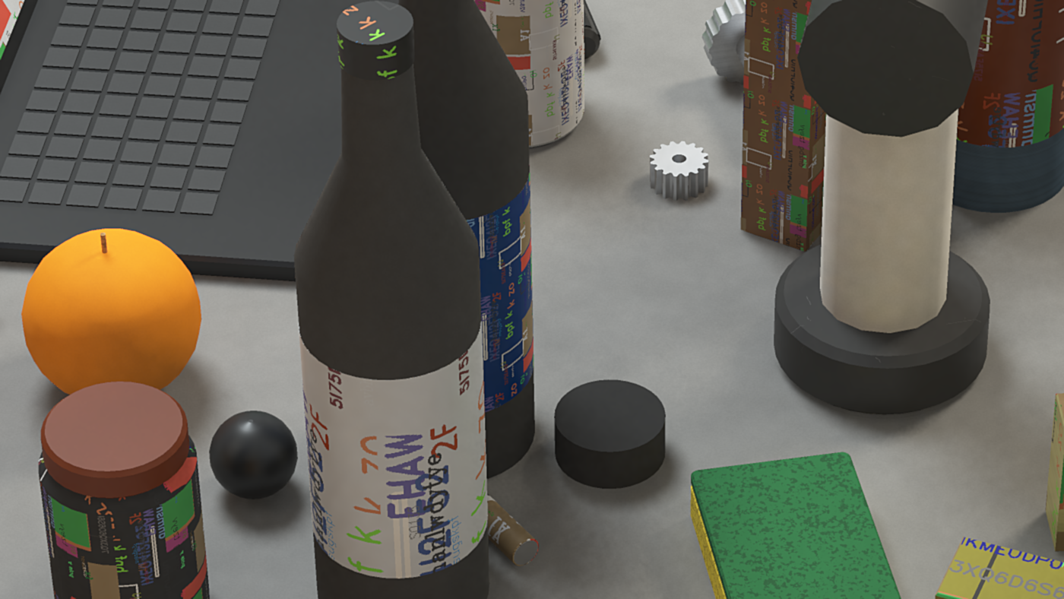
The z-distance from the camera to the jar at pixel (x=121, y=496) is 5.4 feet.
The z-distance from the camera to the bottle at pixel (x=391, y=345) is 5.2 feet.
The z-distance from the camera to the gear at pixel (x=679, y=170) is 6.4 feet.
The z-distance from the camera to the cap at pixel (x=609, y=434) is 5.8 feet.
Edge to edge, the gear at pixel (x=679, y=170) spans 0.1 feet.
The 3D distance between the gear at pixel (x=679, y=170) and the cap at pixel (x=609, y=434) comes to 0.7 feet.
